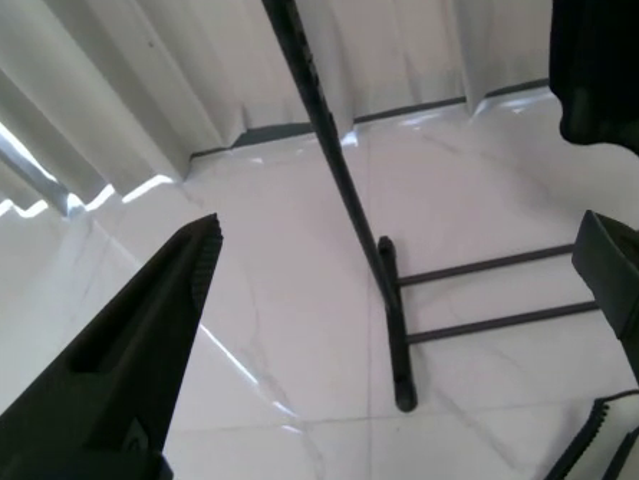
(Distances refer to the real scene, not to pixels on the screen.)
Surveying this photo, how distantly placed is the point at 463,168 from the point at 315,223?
41.2 cm

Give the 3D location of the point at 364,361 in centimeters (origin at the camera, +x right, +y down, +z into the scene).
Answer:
(9.3, 24.5, 94.0)

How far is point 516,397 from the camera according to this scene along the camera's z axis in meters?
0.80

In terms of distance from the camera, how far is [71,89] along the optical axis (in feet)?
4.22

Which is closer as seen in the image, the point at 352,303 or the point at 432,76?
the point at 352,303

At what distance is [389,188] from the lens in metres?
1.23

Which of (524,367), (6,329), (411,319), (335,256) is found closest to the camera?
(524,367)

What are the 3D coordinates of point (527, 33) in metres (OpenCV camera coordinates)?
(0.565, -0.559, 1.210)

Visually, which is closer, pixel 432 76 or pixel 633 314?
pixel 633 314

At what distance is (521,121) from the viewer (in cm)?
123.8

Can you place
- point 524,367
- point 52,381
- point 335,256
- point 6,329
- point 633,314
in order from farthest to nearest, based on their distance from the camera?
1. point 6,329
2. point 335,256
3. point 524,367
4. point 633,314
5. point 52,381

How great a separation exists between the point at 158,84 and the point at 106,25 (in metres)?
0.19

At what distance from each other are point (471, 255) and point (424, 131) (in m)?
0.47

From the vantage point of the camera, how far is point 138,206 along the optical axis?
149.9 centimetres

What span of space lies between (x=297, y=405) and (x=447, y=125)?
86.8 cm

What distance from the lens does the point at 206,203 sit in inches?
55.81

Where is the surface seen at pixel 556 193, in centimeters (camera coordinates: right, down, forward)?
(55.9, -11.0, 105.0)

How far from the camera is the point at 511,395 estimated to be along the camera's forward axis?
0.80m

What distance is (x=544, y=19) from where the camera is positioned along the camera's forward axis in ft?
3.85

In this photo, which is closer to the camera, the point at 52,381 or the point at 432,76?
the point at 52,381

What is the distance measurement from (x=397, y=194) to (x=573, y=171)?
1.423 ft

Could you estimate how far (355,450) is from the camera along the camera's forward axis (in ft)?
2.73

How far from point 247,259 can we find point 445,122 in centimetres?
68.2
